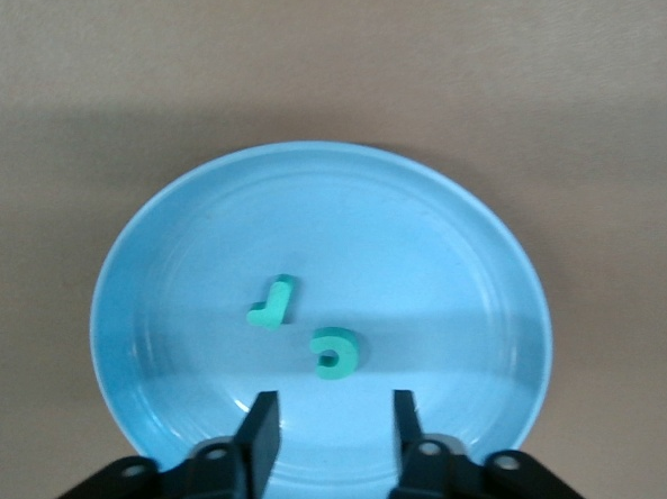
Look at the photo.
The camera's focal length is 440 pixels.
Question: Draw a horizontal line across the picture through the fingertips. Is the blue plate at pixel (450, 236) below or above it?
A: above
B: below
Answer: A

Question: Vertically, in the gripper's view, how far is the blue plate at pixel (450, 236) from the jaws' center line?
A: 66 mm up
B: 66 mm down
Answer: A

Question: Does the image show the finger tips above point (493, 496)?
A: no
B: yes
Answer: B

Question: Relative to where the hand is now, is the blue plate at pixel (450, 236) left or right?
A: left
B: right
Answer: B

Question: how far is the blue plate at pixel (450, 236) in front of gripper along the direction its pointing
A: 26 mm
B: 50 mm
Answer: A

